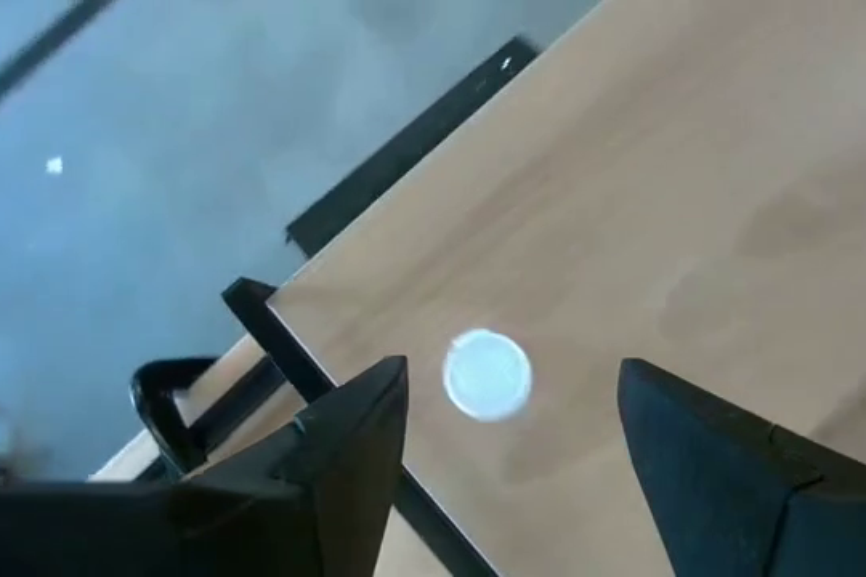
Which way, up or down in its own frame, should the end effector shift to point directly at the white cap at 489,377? down
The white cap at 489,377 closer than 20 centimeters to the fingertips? yes
